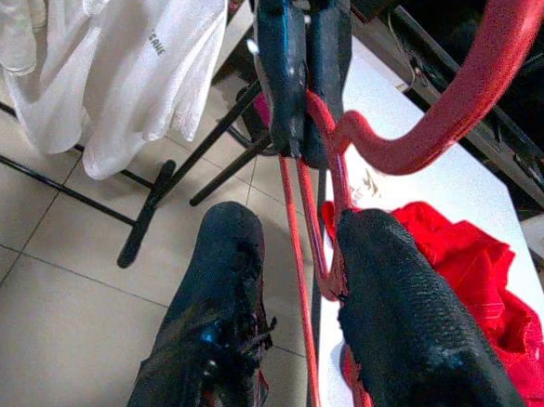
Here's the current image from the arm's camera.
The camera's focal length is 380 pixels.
distance from camera to the hook near (460, 97) (m): 0.056
line length point (56, 170) to the hook near (460, 97) (m): 1.059
distance from camera to point (404, 148) (m): 0.072
point (56, 170) distance from viewpoint (m): 0.946
shallower of point (82, 295) and point (59, 3): point (59, 3)
